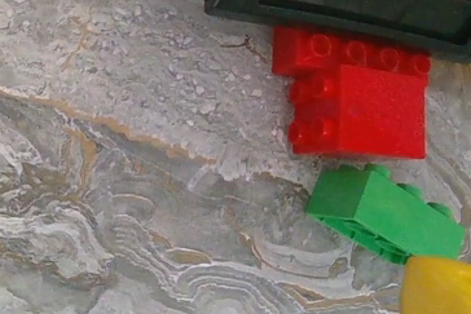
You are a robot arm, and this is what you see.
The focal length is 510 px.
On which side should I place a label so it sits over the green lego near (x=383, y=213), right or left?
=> Right.
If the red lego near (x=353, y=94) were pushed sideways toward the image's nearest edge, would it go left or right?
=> Right.
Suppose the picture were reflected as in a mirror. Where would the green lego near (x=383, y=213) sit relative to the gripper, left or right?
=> Left.
